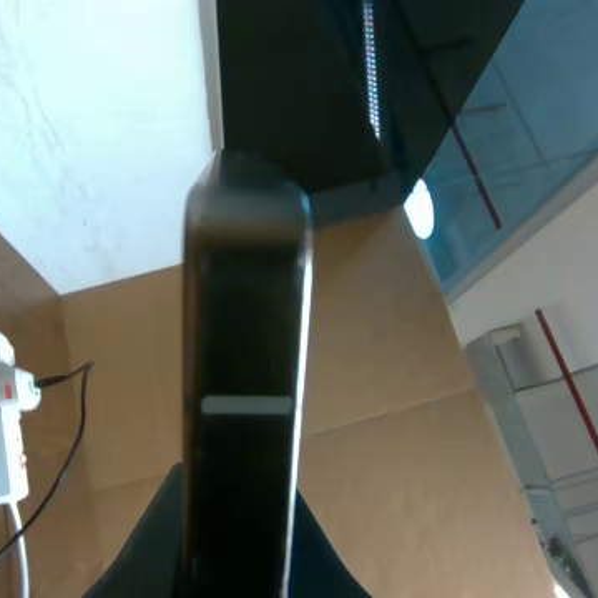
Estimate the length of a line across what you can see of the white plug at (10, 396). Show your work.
Real size ≈ 20.3 cm
Edge pixels: (3, 334), (22, 497)
Apparent size = √((22 − 3)² + (497 − 334)²) = 164 px
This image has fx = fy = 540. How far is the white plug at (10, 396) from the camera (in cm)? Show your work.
Depth = focal length × real size ÷ apparent size = 540 × 20.3 ÷ 164 = 66.8 cm
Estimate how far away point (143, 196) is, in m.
0.875
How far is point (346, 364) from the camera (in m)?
1.074
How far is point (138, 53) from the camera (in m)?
0.597
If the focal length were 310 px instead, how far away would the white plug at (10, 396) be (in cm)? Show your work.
Depth = focal length × real size ÷ apparent size = 310 × 20.3 ÷ 164 = 38.4 cm
